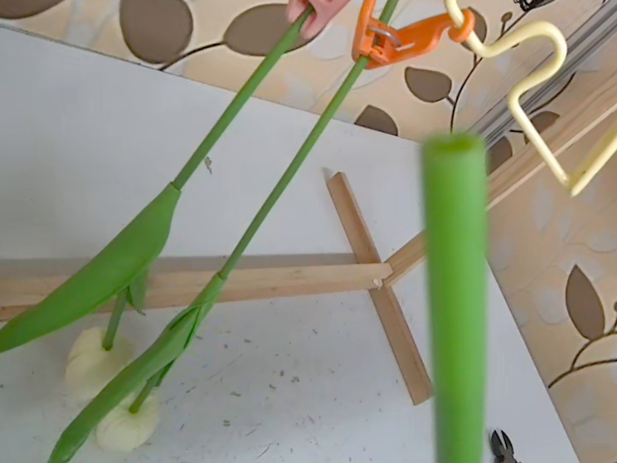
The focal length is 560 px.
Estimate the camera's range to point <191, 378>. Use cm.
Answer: 46.8 cm
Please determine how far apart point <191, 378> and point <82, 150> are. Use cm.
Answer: 20.4 cm
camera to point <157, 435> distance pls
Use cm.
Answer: 43.2 cm
